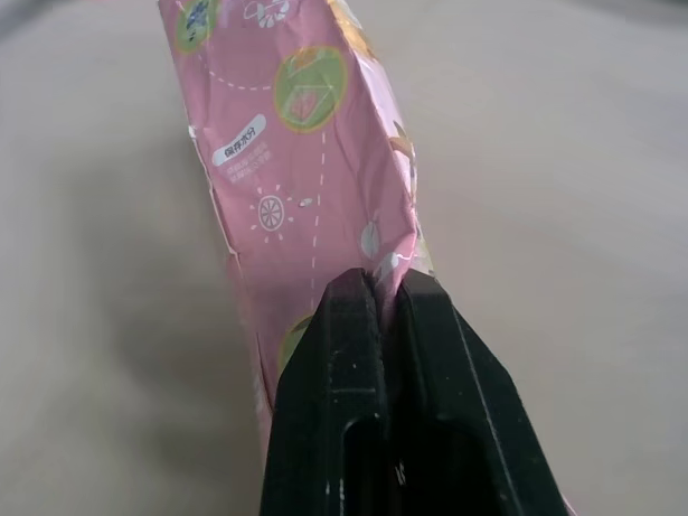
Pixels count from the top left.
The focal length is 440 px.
the surface at x=290, y=413 / the surface at x=257, y=292 distance: 2.6 inches.
the surface at x=386, y=143 z distance from camera: 3.9 inches.
the surface at x=290, y=413 distance from lens: 2.4 inches.
spatial distance the surface at x=386, y=143 to the surface at x=226, y=53: 3.1 inches.
